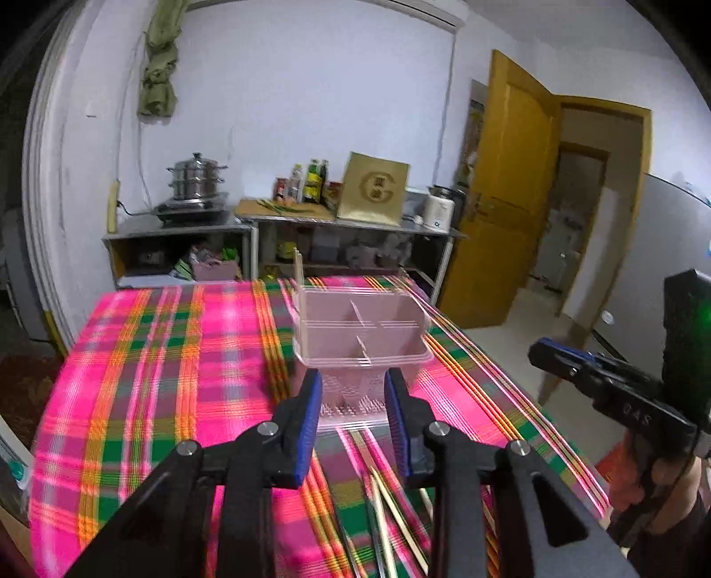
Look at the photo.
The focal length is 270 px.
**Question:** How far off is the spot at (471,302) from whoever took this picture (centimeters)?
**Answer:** 176.7 centimeters

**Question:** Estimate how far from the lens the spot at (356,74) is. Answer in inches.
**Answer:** 45.7 inches

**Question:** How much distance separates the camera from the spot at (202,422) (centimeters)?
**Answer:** 27.3 centimeters

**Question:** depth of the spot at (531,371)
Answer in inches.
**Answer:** 61.4 inches

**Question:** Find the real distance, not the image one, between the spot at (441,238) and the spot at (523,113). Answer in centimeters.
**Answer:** 104.6 centimeters

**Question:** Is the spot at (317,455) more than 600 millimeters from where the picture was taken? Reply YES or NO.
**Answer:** NO

